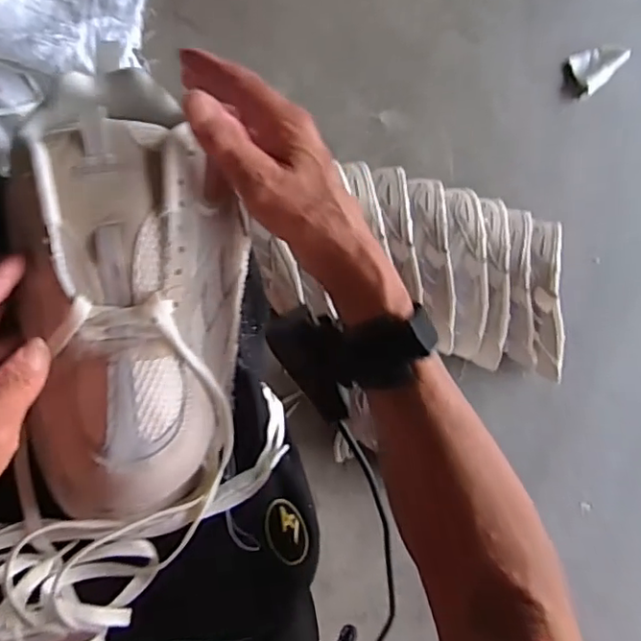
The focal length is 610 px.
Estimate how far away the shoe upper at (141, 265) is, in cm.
34.4
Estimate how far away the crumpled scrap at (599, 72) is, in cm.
104.9
